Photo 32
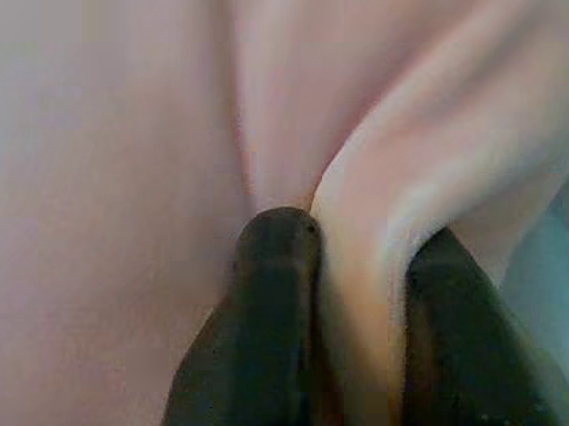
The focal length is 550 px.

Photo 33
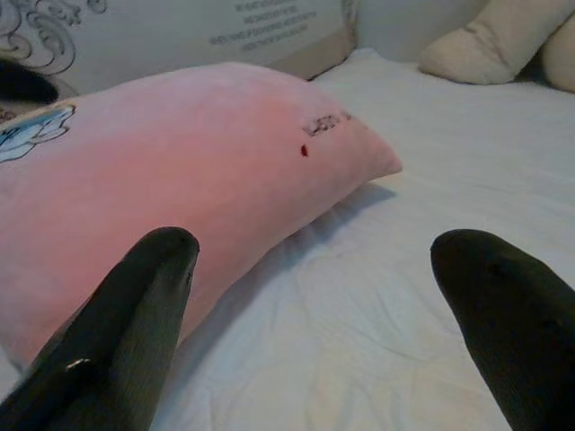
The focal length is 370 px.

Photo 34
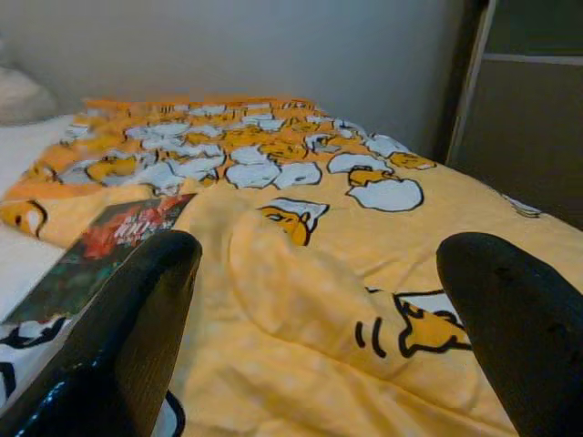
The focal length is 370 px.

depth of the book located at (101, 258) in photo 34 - 38.7 cm
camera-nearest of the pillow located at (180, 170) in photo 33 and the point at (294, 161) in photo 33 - the pillow located at (180, 170) in photo 33
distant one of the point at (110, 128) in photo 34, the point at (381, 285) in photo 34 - the point at (110, 128) in photo 34
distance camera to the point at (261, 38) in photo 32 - 10.4 cm
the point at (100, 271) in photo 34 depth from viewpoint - 36.8 cm
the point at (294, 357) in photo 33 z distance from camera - 26.6 cm
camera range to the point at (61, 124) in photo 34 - 102.3 cm
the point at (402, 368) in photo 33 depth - 26.2 cm
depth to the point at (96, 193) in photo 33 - 22.7 cm
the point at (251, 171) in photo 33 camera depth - 28.3 cm
